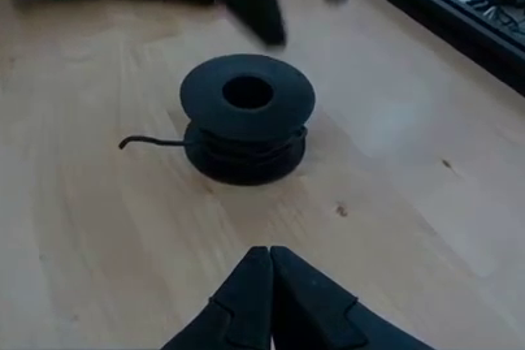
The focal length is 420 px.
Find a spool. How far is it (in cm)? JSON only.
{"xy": [247, 95], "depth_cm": 22.6}
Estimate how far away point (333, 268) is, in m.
0.185
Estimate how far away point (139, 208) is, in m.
0.206
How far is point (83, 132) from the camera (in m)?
0.241
